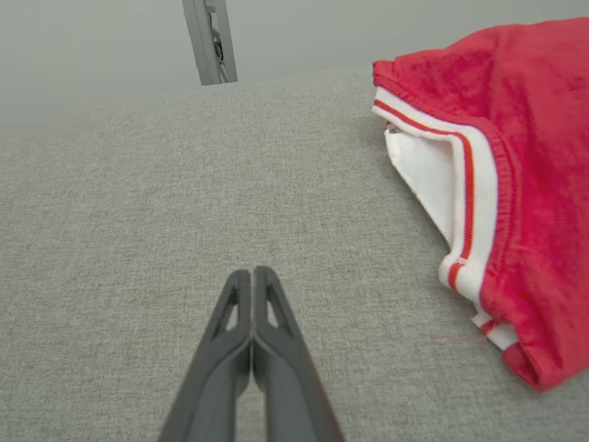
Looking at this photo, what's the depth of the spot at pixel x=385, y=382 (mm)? 140 mm
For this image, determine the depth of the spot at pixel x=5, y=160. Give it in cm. 28.6 cm
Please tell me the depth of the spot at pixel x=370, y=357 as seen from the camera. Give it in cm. 14.7 cm
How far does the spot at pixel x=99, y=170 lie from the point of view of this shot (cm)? 25.4 cm
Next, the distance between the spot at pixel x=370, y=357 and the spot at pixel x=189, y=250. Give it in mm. 101 mm
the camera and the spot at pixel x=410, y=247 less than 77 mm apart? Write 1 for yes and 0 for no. 0
